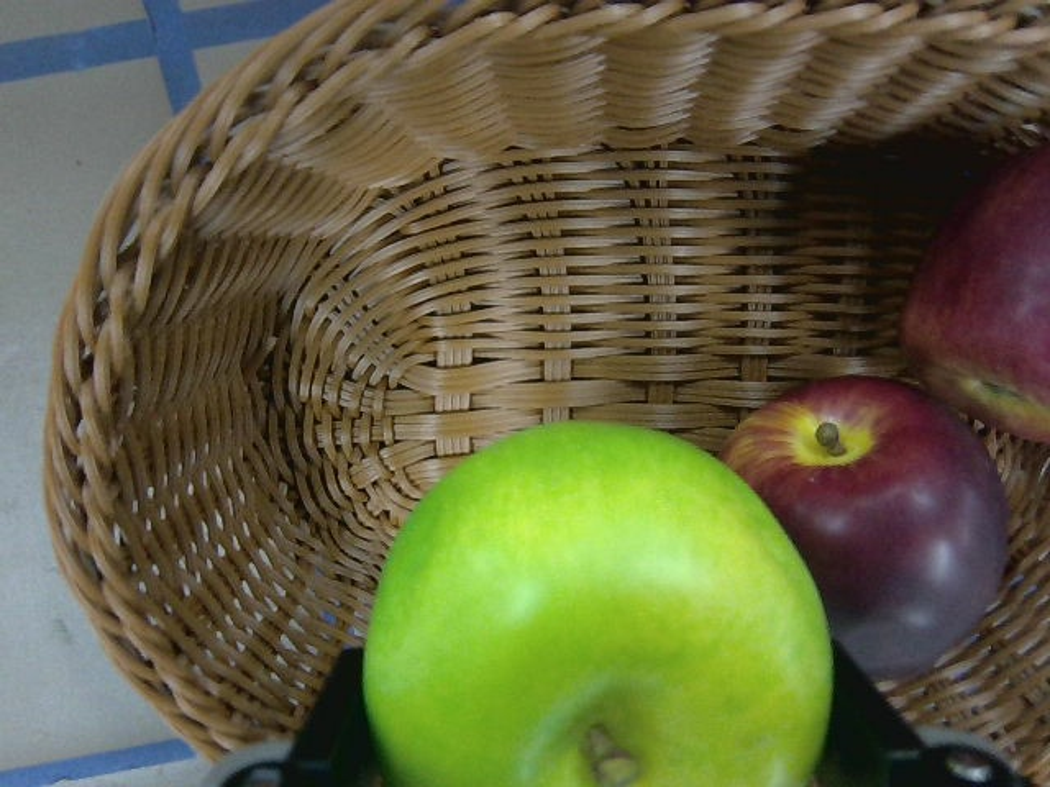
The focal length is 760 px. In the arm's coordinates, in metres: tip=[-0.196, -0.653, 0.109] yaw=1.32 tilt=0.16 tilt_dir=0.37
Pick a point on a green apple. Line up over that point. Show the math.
Green apple: at (598, 615)
Where the gripper would land: (585, 670)
Gap right in the picture ≈ -0.002 m
Gap up in the picture ≈ 0.027 m
Picture right, in the arm's axes = (cos(yaw), sin(yaw)) = (cos(1.32), sin(1.32)) = (0.248, 0.969)
Picture up, in the arm's axes = (-sin(yaw), cos(yaw)) = (-0.969, 0.248)
Move = gap right * picture right + gap up * picture up = -0.002 * (0.248, 0.969) + 0.027 * (-0.969, 0.248) = (-0.027, 0.005) m
New position = tip + move = (-0.196, -0.653) + (-0.027, 0.005) = (-0.223, -0.648) m
Length of the move = sqrt((-0.027)^2 + 0.005^2) = 0.027 m
Lined up before the move (within 0.02 m)? 0.027 >= 0.02, so no
